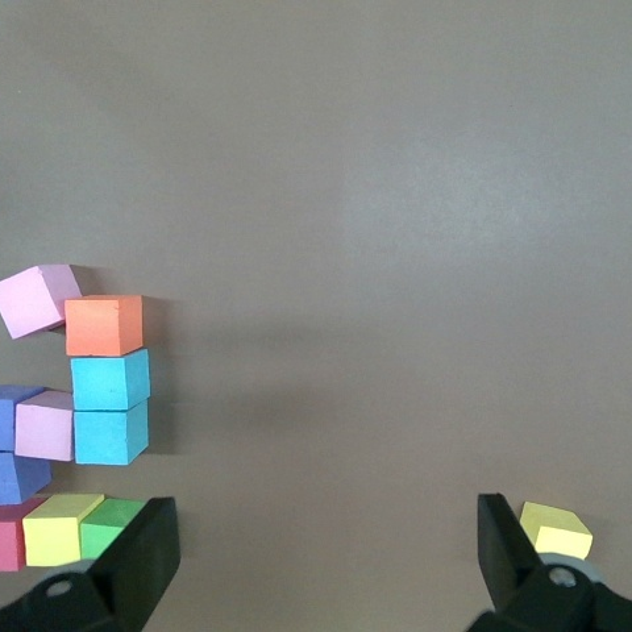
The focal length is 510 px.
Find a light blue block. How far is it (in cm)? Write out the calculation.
Location: (105, 382)
Edges: (109, 357), (113, 409)
Size in pixels = sqrt((113 - 109)^2 + (409 - 357)^2) = 52 px
Physical size: about 5.9 cm
Distance from the camera = focal length * physical size / size in pixels = 510 * 5.9 / 52 = 57.9 cm
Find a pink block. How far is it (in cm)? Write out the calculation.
Location: (30, 296)
Edges: (26, 269), (51, 328)
Size in pixels = sqrt((51 - 26)^2 + (328 - 269)^2) = 64 px
Physical size: about 6.6 cm
Distance from the camera = focal length * physical size / size in pixels = 510 * 6.6 / 64 = 52.6 cm
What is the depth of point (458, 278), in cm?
59.9
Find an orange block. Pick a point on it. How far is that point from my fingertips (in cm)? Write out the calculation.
Where the fingertips would meet: at (328, 503), depth: about 16.4 cm
Orange block: at (103, 323), depth: about 55.0 cm
Forward = object depth - fingertip depth = 55.0 - 16.4 = 38.6 cm
Right of the fingertips: about -27.0 cm
Down from the fingertips: about -5.4 cm
Total distance = sqrt(forward^2 + right^2 + down^2) = sqrt(38.6^2 + (-27.0)^2 + (-5.4)^2) = 47.4 cm
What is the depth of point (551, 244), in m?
0.59
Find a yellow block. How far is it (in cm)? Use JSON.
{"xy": [50, 527], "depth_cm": 57.9}
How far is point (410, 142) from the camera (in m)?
0.58
